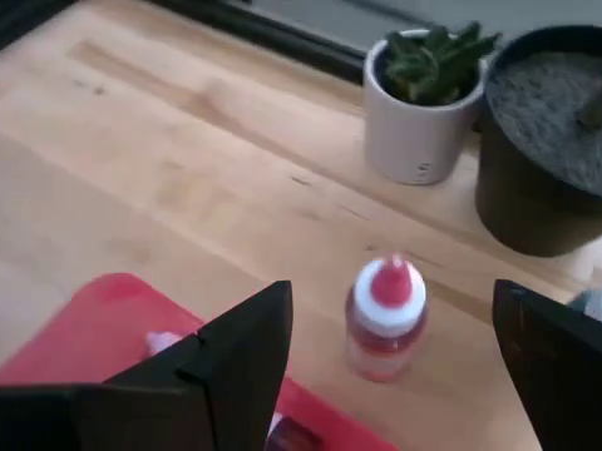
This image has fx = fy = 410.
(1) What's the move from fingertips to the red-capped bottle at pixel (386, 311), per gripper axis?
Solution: 0.1 cm left, 2.5 cm down, 3.2 cm forward
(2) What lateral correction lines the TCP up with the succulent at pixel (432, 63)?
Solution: 2.9 cm right
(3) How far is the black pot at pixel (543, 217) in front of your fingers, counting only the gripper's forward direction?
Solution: around 10.5 cm
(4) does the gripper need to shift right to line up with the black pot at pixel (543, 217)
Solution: yes
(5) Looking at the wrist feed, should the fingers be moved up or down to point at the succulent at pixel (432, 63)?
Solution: up
